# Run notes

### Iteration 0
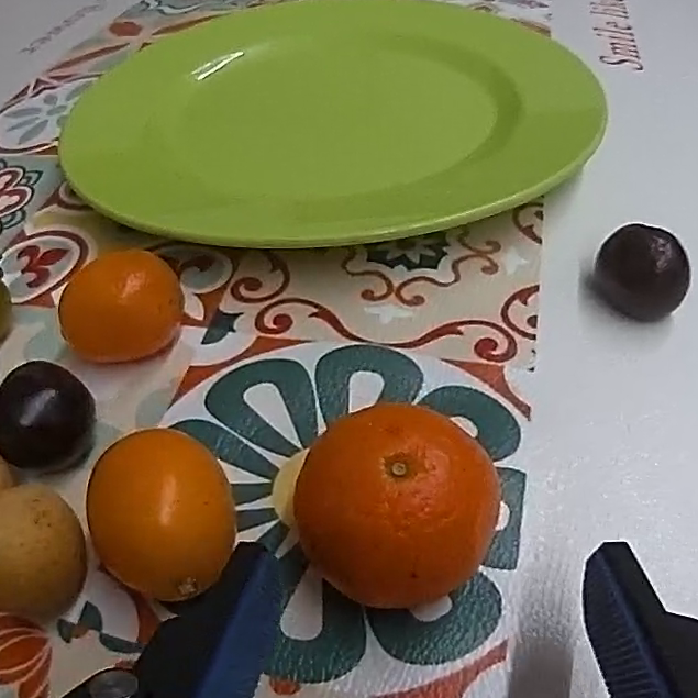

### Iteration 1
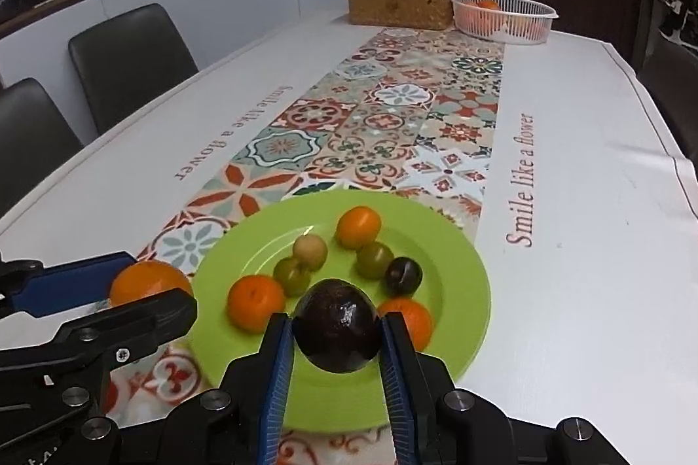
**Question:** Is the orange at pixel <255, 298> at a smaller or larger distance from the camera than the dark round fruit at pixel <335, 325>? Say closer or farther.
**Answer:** farther

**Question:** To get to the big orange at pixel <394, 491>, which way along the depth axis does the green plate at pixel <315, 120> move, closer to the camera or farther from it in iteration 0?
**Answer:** closer

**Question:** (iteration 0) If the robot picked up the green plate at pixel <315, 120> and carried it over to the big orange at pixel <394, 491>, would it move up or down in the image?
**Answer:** down

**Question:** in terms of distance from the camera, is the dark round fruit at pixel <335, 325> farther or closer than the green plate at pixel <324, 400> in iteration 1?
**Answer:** closer

